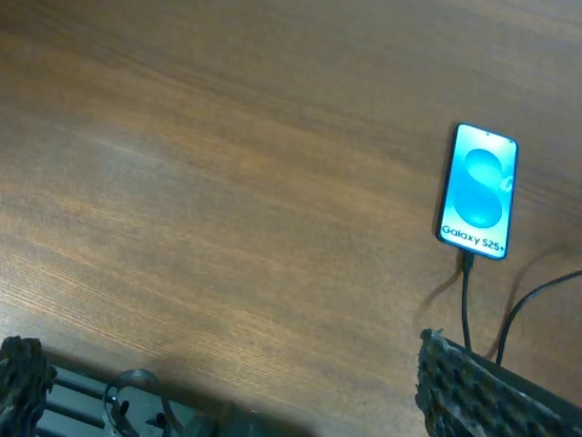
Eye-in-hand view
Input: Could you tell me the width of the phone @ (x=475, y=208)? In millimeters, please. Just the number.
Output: 78
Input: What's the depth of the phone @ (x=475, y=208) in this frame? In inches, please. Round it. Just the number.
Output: 17
